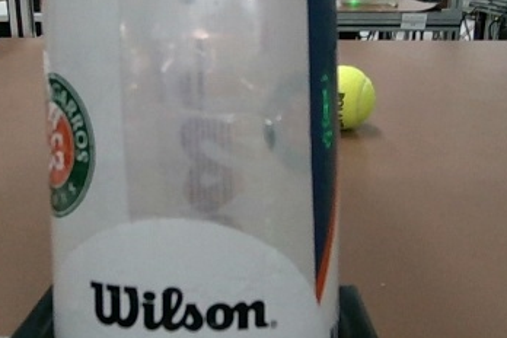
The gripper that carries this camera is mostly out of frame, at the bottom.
how much further forward from the fingertips to the tennis ball
Roughly is fine. -> 423 mm
what in-plane offset gets the end effector aligned with the tennis ball in the wrist cam view
Roughly is fine. -> 130 mm right; 48 mm up
